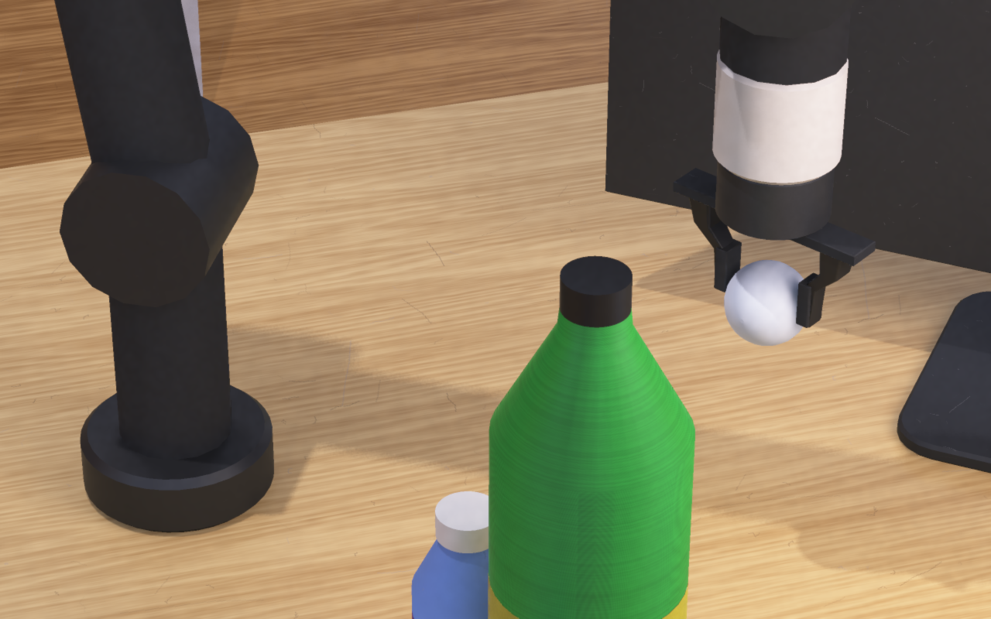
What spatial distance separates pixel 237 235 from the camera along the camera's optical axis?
73.19 inches

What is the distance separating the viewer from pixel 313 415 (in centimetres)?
170.0

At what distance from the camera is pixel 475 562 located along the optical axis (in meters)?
1.391

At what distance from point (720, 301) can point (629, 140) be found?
0.127 m

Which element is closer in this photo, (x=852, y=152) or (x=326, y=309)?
(x=852, y=152)

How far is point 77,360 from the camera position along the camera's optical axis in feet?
5.725

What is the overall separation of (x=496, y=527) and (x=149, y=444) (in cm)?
35.6

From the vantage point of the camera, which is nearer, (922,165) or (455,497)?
(455,497)

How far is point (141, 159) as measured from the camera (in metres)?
1.505

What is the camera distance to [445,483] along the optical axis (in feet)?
5.404

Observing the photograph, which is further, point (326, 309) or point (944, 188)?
point (326, 309)

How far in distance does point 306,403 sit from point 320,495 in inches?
3.44

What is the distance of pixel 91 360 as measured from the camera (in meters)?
1.745

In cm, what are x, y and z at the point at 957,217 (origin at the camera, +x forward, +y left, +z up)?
(167.4, -25.5, 5.1)

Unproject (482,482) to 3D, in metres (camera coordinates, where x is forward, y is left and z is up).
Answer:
(1.648, 0.007, -0.094)

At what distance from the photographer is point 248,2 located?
3.787m

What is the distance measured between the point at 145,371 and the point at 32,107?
2037 millimetres
